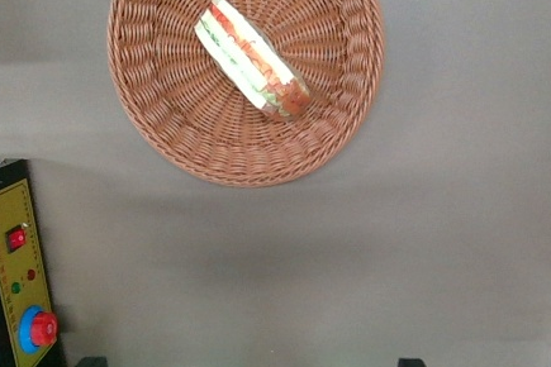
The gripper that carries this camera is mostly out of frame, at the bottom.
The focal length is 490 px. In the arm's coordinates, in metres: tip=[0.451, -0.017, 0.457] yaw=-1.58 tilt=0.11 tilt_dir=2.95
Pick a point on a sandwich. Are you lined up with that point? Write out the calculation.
Sandwich: pixel (252, 57)
Going straight down, the gripper lands at: (288, 152)
Gap right in the image: about -0.032 m
Gap up in the image: about 0.106 m
Image right, in the arm's axes = (cos(yaw), sin(yaw)) = (cos(-1.58), sin(-1.58)) = (-0.009, -1.000)
Image up, in the arm's axes = (-sin(yaw), cos(yaw)) = (1.000, -0.009)
Move = gap right * image right + gap up * image up = -0.032 * (-0.009, -1.000) + 0.106 * (1.000, -0.009) = (0.106, 0.031) m
New position = tip + move = (0.451, -0.017) + (0.106, 0.031) = (0.557, 0.014) m
Length of the move = sqrt(0.106^2 + 0.031^2) = 0.110 m
Lined up (within 0.02 m)? 0.110 >= 0.02, so no
